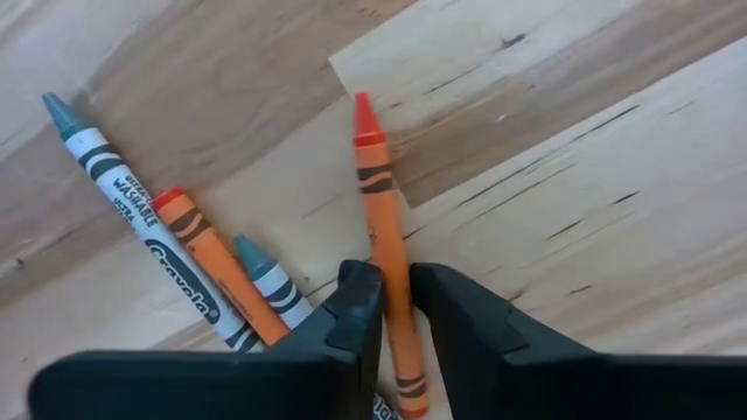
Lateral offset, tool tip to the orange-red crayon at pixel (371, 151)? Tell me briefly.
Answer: Maybe 0.4 inches left.
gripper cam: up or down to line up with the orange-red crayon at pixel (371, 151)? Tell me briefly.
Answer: Looks like up.
